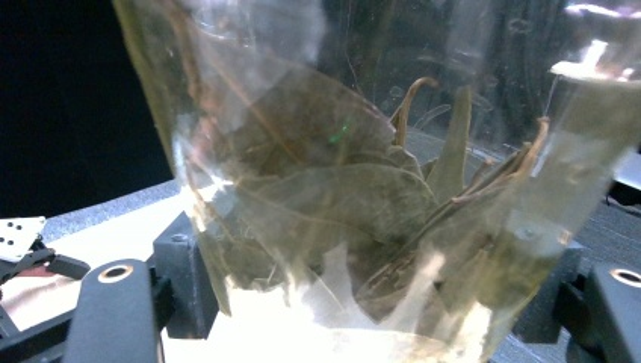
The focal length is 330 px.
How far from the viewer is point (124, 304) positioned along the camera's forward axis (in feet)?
0.188

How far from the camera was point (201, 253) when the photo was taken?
0.072m

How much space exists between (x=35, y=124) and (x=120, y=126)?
0.223 meters

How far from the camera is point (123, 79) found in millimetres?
1061

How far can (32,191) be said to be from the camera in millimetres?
1028

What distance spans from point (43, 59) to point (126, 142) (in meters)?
0.331

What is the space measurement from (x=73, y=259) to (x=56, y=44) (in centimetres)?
82.4

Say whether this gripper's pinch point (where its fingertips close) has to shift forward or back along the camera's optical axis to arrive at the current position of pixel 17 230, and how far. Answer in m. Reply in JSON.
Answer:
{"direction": "forward", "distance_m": 0.198}

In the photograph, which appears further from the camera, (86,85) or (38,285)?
(86,85)

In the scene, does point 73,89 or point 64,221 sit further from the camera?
point 64,221

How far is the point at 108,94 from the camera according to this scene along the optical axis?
1049 millimetres

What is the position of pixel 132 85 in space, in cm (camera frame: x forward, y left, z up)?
(108.9, 62.5, 31.9)

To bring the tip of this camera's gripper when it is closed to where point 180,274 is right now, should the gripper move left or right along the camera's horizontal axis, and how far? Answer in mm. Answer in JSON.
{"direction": "left", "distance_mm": 39}

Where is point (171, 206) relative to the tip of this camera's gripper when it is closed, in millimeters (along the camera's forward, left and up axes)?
(425, 252, -35)

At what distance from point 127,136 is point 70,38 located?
1.099 ft

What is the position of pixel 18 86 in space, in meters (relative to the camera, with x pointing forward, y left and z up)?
(0.892, 0.822, 0.257)

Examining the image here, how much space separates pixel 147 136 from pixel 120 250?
0.863 meters

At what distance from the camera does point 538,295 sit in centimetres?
7.3

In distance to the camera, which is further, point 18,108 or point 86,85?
point 86,85

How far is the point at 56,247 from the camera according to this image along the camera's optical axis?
1.470ft

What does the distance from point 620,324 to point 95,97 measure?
126.4 centimetres

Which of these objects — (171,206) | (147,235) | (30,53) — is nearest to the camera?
(147,235)

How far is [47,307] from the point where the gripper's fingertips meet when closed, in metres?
0.440

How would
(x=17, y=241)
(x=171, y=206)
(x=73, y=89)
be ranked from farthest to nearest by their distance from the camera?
1. (x=73, y=89)
2. (x=171, y=206)
3. (x=17, y=241)

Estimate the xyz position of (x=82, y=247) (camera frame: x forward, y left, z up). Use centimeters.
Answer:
(45.2, 32.9, -9.2)

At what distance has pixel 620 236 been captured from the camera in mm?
591

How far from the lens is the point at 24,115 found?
92.5cm
